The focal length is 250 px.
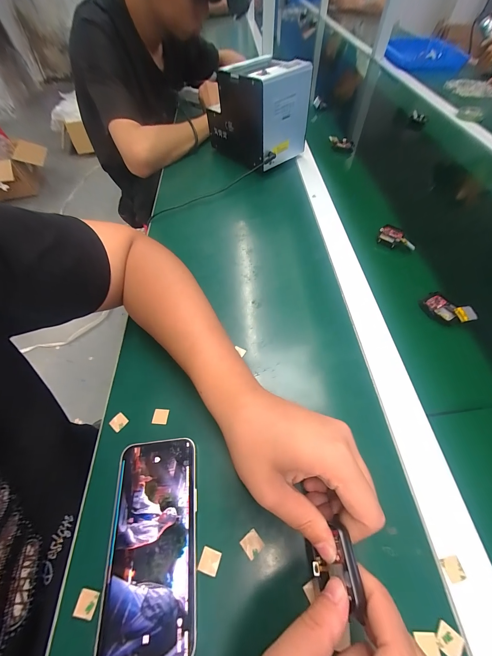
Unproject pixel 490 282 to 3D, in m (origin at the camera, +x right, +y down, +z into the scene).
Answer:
(1.697, -0.314, 1.744)

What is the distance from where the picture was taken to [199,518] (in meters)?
0.222

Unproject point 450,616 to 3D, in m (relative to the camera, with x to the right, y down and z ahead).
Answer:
(0.149, 0.211, 0.183)

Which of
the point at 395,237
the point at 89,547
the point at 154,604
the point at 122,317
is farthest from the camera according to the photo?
the point at 122,317

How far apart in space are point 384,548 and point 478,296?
2119mm

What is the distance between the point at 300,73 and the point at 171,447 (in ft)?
1.989

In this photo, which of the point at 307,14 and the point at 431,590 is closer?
the point at 431,590

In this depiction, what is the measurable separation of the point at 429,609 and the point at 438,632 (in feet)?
0.039

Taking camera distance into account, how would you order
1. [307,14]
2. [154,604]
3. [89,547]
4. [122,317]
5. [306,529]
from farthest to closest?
[307,14] > [122,317] > [89,547] > [154,604] > [306,529]

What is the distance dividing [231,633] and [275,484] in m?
0.125

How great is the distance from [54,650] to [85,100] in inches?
40.79

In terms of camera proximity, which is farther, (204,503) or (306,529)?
(204,503)

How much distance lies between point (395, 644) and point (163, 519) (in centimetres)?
17.1

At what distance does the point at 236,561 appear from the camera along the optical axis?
0.205 meters

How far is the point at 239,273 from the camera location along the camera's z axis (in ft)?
1.246

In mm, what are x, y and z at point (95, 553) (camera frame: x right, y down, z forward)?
(-130, 194, 216)

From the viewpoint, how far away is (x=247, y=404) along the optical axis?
0.633 feet

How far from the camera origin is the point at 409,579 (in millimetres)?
194

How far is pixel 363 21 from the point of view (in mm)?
1344

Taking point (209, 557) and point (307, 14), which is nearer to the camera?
point (209, 557)

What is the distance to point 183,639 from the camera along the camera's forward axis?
0.178 m

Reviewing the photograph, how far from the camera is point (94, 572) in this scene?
0.208 m

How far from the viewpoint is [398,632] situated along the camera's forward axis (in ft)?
0.402
